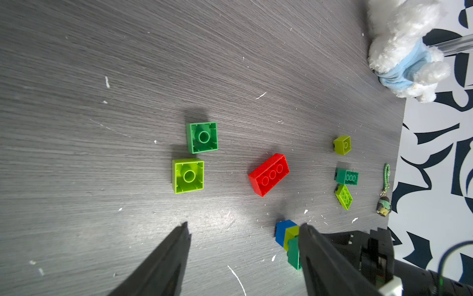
How far is the fingertip position from the small lime brick at pixel column 342, row 143? ~34.3 cm
So is the blue brick at pixel column 283, row 225 left of the fingers, or right of them? Right
The blue brick at pixel column 283, row 225 is how far from the camera? ~28.5 cm
